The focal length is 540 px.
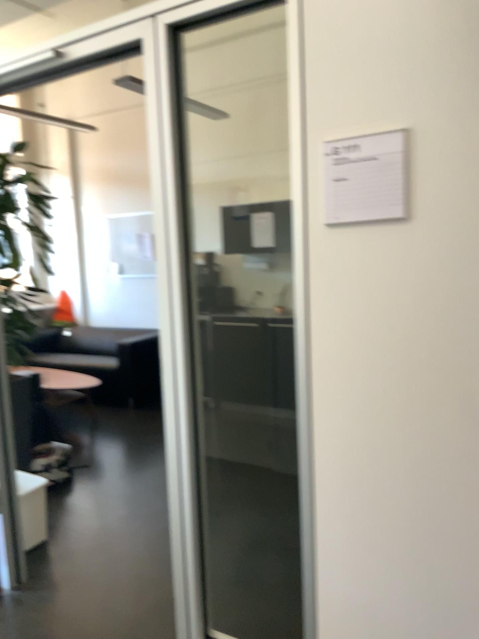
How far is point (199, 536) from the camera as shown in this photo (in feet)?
5.94

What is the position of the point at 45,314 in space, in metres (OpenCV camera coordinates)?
(-1.19, -0.02, 3.30)

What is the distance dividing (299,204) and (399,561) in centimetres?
98

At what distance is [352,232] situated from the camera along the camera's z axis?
139 centimetres

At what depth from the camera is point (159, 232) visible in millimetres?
1728

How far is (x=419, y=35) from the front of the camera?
125 cm

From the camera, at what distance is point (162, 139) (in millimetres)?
1672

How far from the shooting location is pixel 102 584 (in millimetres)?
2379

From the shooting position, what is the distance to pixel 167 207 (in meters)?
1.71

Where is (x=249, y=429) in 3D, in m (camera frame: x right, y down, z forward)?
(0.07, 0.89, 4.32)

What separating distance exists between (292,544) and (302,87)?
2.11 m

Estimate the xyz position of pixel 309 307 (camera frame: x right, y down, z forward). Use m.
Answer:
(0.19, -0.03, 1.47)

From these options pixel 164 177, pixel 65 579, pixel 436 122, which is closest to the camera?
pixel 436 122

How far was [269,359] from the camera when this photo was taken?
15.2 ft

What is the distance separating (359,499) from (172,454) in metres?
0.64

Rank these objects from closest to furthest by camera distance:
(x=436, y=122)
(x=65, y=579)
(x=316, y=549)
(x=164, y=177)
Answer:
(x=436, y=122)
(x=316, y=549)
(x=164, y=177)
(x=65, y=579)

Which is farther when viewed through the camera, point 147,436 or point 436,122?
point 147,436

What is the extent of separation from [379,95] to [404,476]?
3.15ft

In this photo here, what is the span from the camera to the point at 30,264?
3.18 m

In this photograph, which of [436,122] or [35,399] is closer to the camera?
[436,122]

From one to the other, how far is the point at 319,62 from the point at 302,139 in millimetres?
193

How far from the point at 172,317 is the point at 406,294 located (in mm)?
745

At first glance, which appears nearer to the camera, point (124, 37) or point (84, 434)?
point (124, 37)
